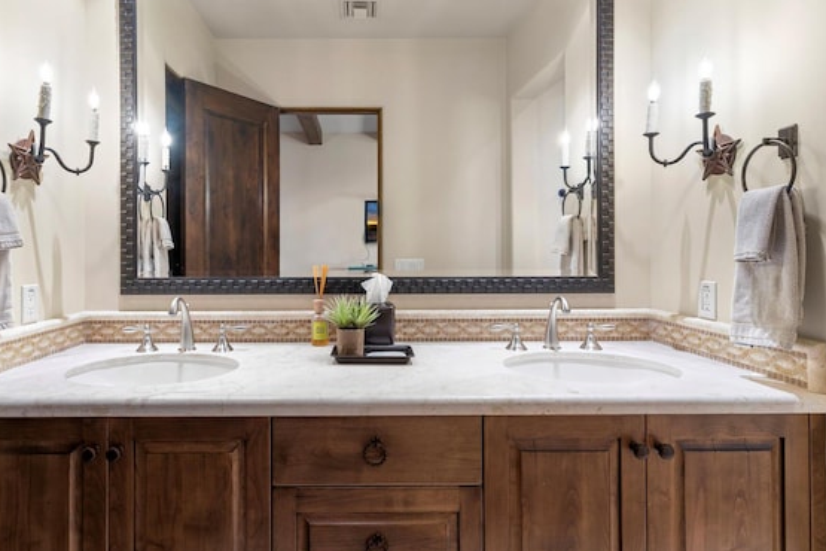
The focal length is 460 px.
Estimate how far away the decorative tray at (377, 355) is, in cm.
144.1
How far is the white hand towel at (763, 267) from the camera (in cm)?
113.7
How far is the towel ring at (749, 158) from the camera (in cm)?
117.9
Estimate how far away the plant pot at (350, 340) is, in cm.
144.9
